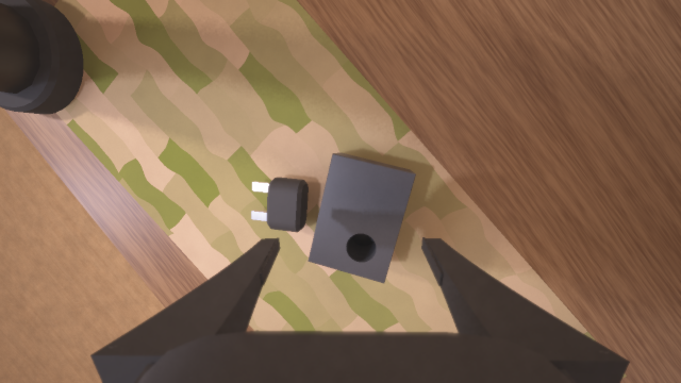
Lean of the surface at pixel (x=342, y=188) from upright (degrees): 90
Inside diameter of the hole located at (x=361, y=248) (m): 0.02
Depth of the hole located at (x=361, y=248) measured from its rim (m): 0.03
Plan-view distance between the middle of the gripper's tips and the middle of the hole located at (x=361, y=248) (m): 0.02
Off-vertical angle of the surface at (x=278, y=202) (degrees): 90
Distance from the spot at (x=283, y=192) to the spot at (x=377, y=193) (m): 0.07
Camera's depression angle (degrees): 78
